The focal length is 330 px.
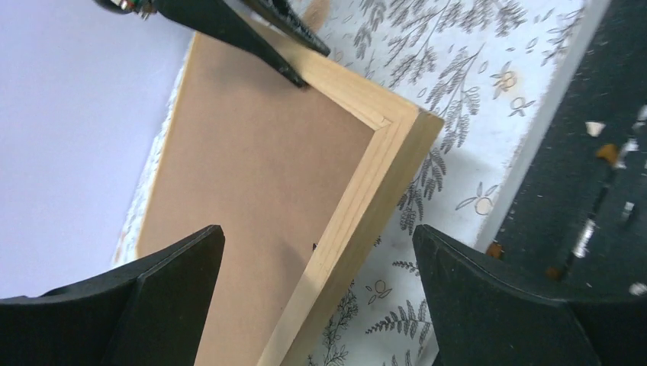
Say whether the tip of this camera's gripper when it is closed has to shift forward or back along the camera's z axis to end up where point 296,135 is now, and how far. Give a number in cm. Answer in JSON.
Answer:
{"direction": "forward", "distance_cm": 3.8}

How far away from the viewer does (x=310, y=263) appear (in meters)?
0.14

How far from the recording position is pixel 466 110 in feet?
0.57

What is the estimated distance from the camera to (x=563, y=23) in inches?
5.88

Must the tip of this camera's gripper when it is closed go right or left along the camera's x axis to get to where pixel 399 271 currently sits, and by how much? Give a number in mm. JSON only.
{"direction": "right", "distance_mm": 43}

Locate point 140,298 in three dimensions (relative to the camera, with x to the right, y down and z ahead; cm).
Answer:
(-4.5, 2.7, 7.9)

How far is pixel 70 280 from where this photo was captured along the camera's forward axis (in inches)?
27.46

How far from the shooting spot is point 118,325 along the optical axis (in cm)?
7.1

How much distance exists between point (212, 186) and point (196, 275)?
18.1cm

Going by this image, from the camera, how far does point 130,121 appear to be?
668 mm

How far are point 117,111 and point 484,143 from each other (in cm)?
70.6

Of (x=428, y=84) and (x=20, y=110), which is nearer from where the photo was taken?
(x=428, y=84)

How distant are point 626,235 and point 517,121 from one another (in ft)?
0.21

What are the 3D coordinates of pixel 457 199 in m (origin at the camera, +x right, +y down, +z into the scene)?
(0.067, 0.007, 0.167)

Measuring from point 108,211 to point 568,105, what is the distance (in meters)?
0.80

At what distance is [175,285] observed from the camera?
98mm

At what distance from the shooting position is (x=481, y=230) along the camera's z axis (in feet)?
0.51

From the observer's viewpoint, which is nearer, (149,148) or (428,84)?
(428,84)

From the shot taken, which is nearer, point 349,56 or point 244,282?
point 244,282

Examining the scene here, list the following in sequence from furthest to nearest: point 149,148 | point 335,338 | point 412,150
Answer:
1. point 149,148
2. point 335,338
3. point 412,150

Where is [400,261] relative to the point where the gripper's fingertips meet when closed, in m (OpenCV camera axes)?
(0.044, 0.023, 0.033)

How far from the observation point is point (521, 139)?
15.1 cm

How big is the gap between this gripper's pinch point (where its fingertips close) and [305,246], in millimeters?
21

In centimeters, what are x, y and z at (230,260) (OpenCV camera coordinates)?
(-6.7, 5.2, 23.2)

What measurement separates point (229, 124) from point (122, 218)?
0.58m

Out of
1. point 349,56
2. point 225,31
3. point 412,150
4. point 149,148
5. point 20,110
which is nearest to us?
point 412,150

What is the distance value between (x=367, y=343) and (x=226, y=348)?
9.7 cm
